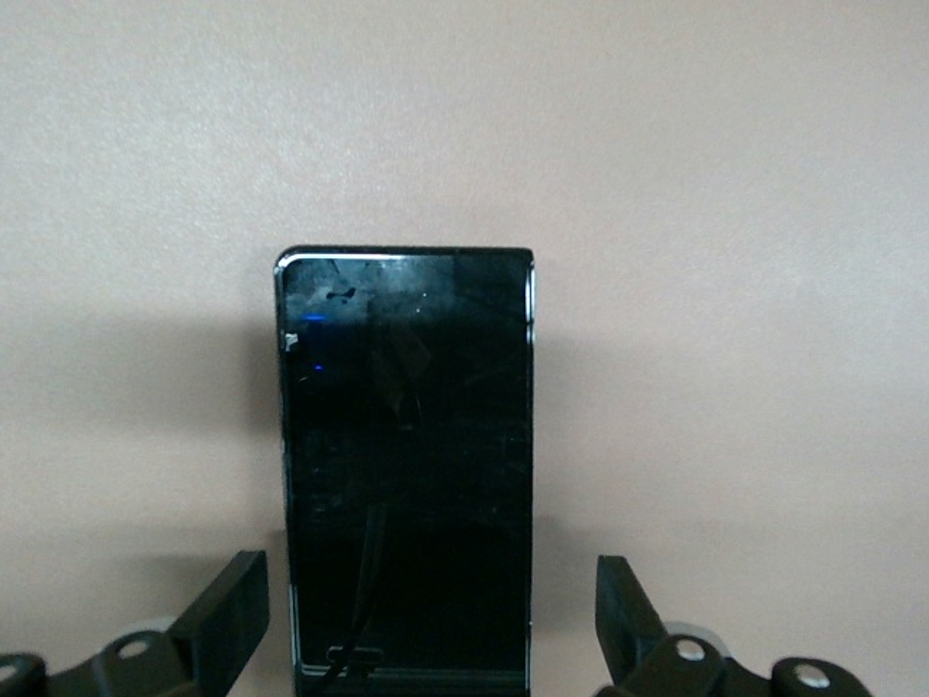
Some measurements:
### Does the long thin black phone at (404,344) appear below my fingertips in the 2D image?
No.

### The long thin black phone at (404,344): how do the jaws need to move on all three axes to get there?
It's 0.006m left, 0.067m up and 0.018m back.

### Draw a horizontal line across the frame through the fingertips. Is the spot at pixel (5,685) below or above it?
In the frame, the spot at pixel (5,685) is below the fingertips.

